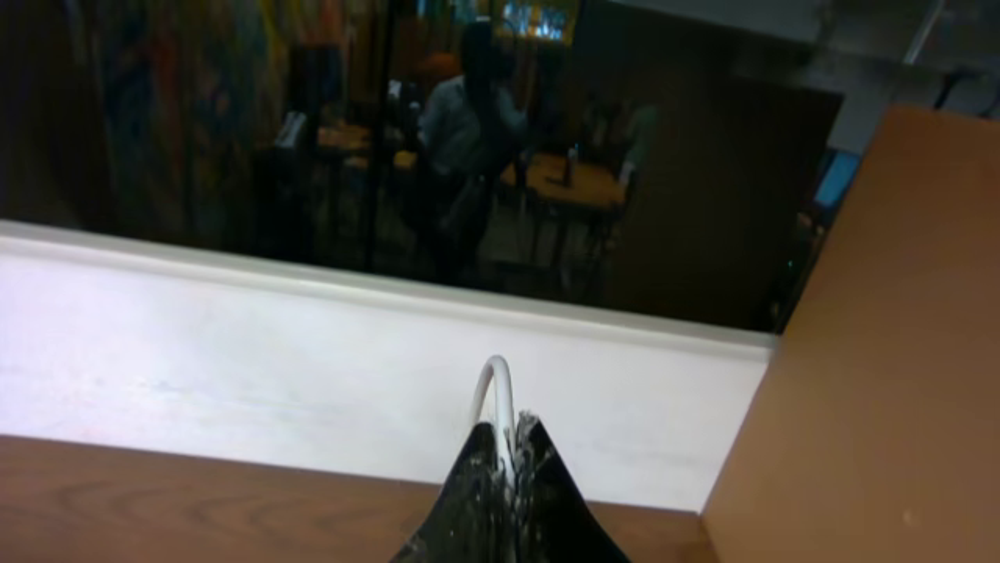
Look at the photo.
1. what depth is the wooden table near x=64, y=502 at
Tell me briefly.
It's 0.753 m away.
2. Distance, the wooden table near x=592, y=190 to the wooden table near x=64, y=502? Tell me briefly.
~0.915 m
